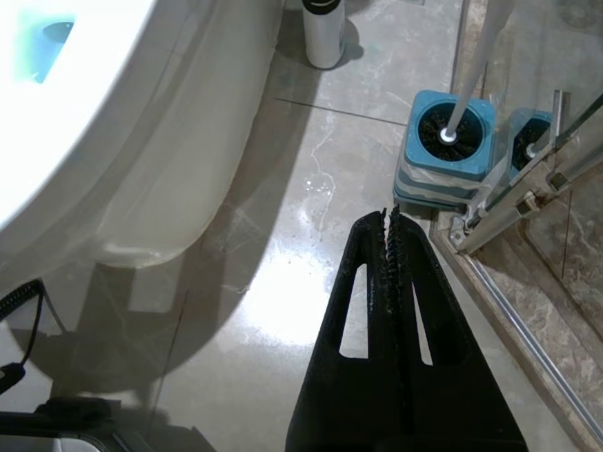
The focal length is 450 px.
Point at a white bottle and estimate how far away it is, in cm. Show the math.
Location: (321, 32)
Endpoints: (305, 34), (343, 33)
Apparent size = sqrt((343 - 305)^2 + (34 - 33)^2) = 38 px
Real size: about 5.7 cm
Distance from the camera = focal length * real size / apparent size = 450 * 5.7 / 38 = 67.5 cm
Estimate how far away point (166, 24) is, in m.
0.326
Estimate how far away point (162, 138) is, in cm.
44.2
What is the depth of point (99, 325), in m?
0.645
